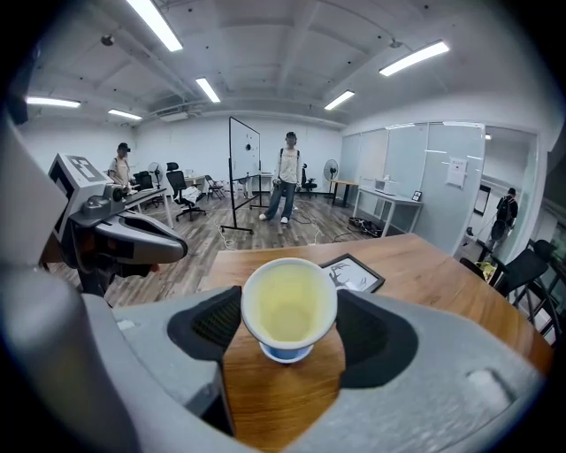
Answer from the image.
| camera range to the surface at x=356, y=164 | 12.9 ft. |
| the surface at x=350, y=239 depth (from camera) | 7.1 ft. |
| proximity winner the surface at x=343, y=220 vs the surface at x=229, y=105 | The surface at x=343, y=220. |
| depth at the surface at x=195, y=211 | 10.0 ft. |
